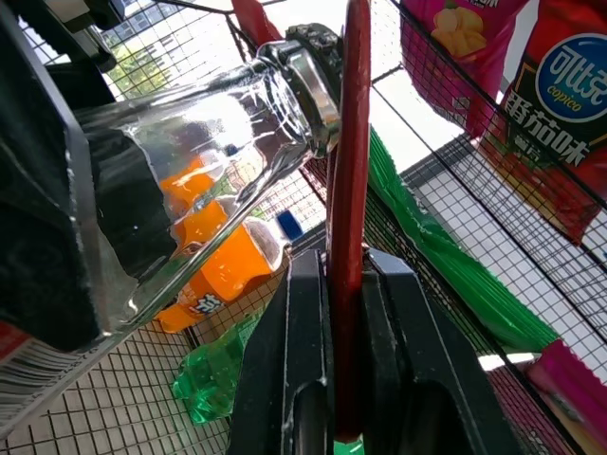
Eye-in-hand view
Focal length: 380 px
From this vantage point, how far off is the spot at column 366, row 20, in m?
0.077 metres.

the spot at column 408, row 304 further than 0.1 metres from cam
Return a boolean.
False

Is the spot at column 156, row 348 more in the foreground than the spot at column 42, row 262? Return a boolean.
False

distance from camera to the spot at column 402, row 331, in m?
0.063 metres.

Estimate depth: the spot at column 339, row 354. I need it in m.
0.070 metres.

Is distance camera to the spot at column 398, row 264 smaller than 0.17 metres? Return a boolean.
True

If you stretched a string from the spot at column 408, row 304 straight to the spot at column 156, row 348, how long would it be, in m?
0.313 metres.

